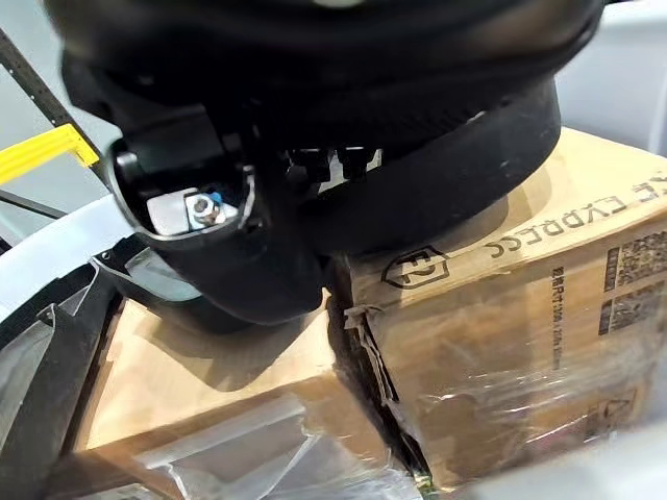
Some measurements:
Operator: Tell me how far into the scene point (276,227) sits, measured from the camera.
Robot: About 2.7 in.
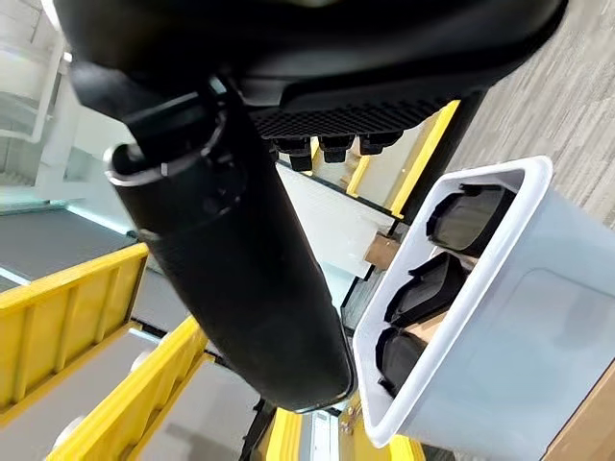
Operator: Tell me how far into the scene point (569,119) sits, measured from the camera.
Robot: About 40.6 in.
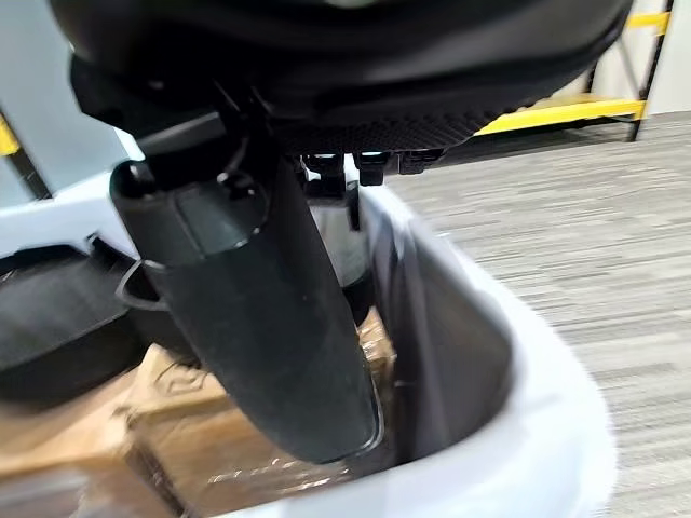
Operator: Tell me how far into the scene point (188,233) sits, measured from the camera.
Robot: About 2.4 in.
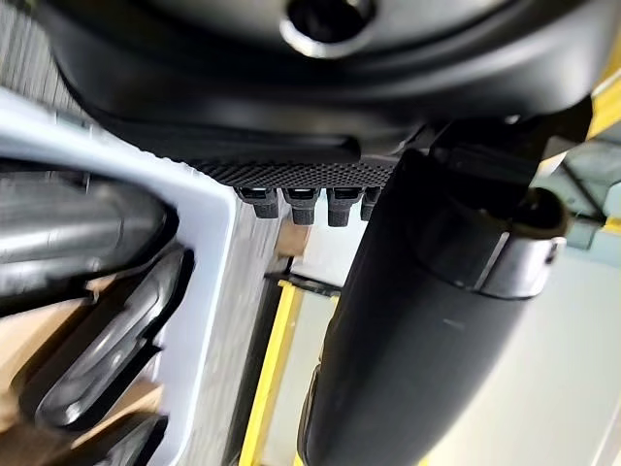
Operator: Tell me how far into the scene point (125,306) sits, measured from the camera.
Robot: About 14.9 in.
